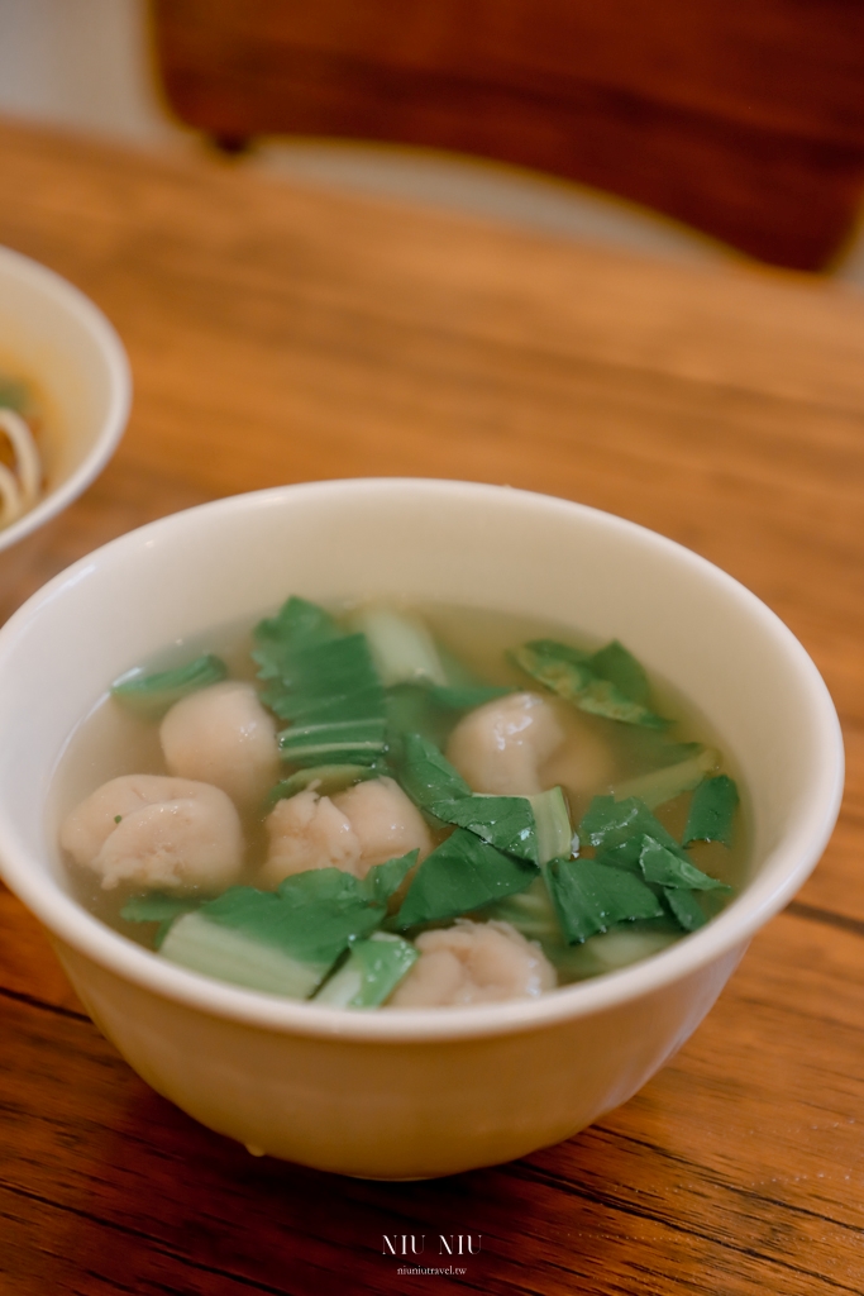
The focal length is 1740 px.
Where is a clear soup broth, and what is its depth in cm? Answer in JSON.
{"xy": [416, 709], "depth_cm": 31.5}
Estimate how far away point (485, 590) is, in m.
0.320
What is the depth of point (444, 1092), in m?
0.225
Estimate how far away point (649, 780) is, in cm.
30.2
